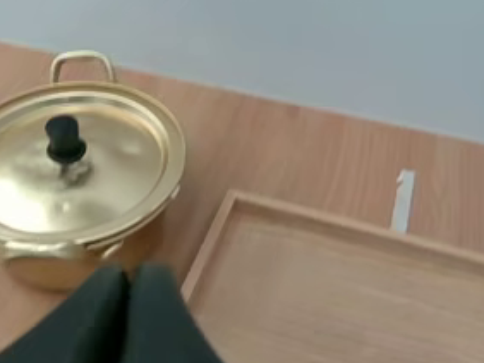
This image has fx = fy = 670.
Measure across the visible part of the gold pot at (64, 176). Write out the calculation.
Physical span ≈ 13.7 cm
Edge pixels: (6, 103), (148, 253)
Apparent span = sqrt((148 - 6)^2 + (253 - 103)^2) = 207 px
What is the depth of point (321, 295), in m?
0.417
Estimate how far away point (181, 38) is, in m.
0.609
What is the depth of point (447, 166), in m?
0.495
